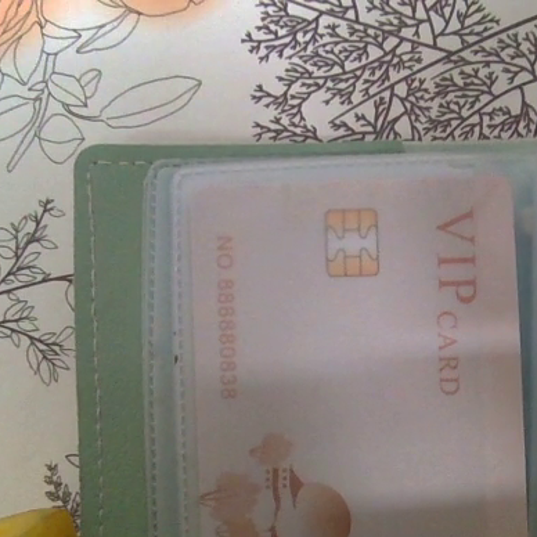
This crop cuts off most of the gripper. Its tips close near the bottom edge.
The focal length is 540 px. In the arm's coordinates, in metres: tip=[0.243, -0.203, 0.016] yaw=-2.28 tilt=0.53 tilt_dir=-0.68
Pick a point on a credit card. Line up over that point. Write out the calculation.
Credit card: pixel (356, 415)
Where the gripper would land: (343, 530)
Error right in the image ≈ 0.002 m
Error up in the image ≈ 0.020 m
Image right, in the arm's axes = (cos(yaw), sin(yaw)) = (cos(-2.28), sin(-2.28)) = (-0.651, -0.759)
Image up, in the arm's axes = (-sin(yaw), cos(yaw)) = (0.759, -0.651)
Move = error right · image right + error up · image up = 0.002 · (-0.651, -0.759) + 0.020 · (0.759, -0.651) = (0.014, -0.015) m
Target = tip + move = (0.243, -0.203) + (0.014, -0.015) = (0.257, -0.218) m
Distance to move = √(0.014² + (-0.015)²) = 0.021 m
Lined up before the move (within 0.02 m)? 0.021 ≥ 0.02, so no
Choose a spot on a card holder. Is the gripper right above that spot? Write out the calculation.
Card holder: pixel (114, 415)
Where the gripper would land: (343, 530)
Error right in the image ≈ -0.040 m
Error up in the image ≈ 0.021 m
Image right, in the arm's axes = (cos(yaw), sin(yaw)) = (cos(-2.28), sin(-2.28)) = (-0.651, -0.759)
Image up, in the arm's axes = (-sin(yaw), cos(yaw)) = (0.759, -0.651)
Move = error right · image right + error up · image up = -0.040 · (-0.651, -0.759) + 0.021 · (0.759, -0.651) = (0.042, 0.017) m
Target = tip + move = (0.243, -0.203) + (0.042, 0.017) = (0.285, -0.186) m
Distance to move = √(0.042² + 0.017²) = 0.045 m
Lined up (within 0.02 m)? 0.045 ≥ 0.02, so no
